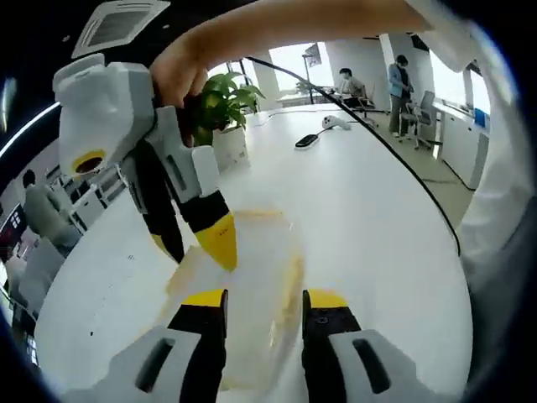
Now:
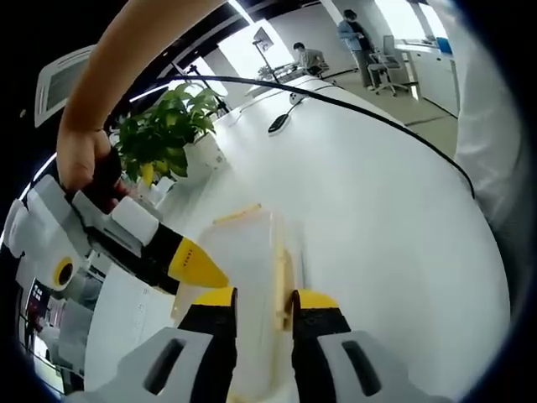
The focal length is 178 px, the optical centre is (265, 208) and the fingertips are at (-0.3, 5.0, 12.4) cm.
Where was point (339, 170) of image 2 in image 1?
[353, 203]
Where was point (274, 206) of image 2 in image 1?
[287, 215]
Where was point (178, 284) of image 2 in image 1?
[183, 255]
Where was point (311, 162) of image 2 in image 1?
[330, 187]
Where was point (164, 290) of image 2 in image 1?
[170, 255]
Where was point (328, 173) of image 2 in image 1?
[343, 202]
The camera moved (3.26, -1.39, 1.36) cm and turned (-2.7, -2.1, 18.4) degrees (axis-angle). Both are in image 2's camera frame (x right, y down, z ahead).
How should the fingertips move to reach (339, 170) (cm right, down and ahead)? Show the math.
Same point in image 1: (353, 203)
Lens distortion: too large to triangulate
Estimated depth ≈ 26.2 cm
Right of the camera ≈ 11.7 cm
Down from the camera ≈ -6.0 cm
Offset = (right, down, depth) − fingertips = (11.7, -6.0, 26.2) − (-0.3, 5.0, 12.4) = (12.0, -11.0, 13.8) cm
Would closing now pinch that exact spot? no
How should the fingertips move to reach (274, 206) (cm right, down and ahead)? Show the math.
Same point in image 1: (287, 215)
Lens distortion: small
Without the rotation = (287, 215) rotated by (2.7, 2.1, -18.4) degrees = (293, 198)
Shift in x = 293 − 274 = 19 px
Pixels from centre = 293 − 265 = 28 px
Depth = (focal length × move right − pixels from centre × move ahead) ÷ shift = (178 × 3.26 − 28 × 1.36) ÷ 19 = (580.28 − 38.08) ÷ 19 = 542.2 ÷ 19 = 28.5 cm
Right of the camera = (x − centre x) × depth ÷ focal length = (274 − 265) × 28.5 ÷ 178 = 1.4 cm
Down from the camera = (y − centre y) × depth ÷ focal length = (206 − 208) × 28.5 ÷ 178 = -0.3 cm
Offset = (right, down, depth) − fingertips = (1.4, -0.3, 28.5) − (-0.3, 5.0, 12.4) = (1.7, -5.3, 16.1) cm
Would closing now pinch that exact spot? no
